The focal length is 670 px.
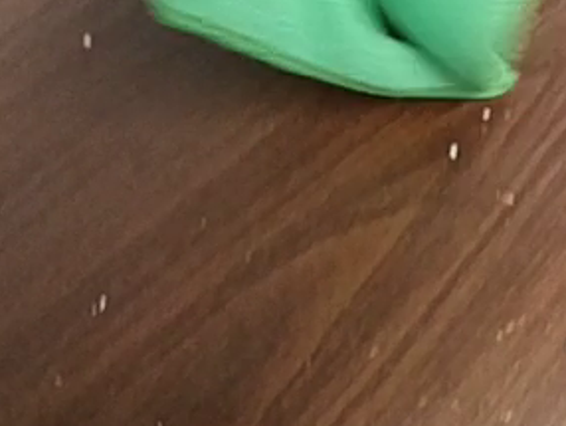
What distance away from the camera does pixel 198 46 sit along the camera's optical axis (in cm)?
25.4

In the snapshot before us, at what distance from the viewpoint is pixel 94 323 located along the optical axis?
20.7cm

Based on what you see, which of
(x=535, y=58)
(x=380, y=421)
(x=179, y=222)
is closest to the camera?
(x=380, y=421)

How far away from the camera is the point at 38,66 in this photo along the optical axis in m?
0.26

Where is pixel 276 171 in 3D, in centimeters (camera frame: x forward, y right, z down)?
(22.8, -0.2, -1.4)

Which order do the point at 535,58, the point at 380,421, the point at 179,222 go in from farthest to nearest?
the point at 535,58, the point at 179,222, the point at 380,421

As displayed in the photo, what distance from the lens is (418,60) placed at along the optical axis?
0.691ft

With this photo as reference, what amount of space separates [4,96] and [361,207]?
14.8 centimetres

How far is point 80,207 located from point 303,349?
93 millimetres

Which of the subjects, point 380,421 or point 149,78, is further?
point 149,78

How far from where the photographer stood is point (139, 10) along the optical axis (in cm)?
26.5

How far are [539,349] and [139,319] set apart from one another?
0.13 m

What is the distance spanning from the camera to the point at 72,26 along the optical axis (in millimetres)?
263

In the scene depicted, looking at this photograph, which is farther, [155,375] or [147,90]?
[147,90]

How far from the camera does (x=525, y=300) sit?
0.20 meters

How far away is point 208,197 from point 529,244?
109 mm

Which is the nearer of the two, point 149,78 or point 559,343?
point 559,343

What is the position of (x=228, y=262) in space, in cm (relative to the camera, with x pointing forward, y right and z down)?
(21.4, -1.8, 1.6)

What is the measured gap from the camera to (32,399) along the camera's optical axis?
197 mm

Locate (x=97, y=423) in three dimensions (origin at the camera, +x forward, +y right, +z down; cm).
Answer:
(19.3, -5.8, 6.4)

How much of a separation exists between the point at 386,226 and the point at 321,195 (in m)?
0.02

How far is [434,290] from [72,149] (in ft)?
0.45

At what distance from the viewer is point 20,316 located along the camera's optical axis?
20.9 centimetres
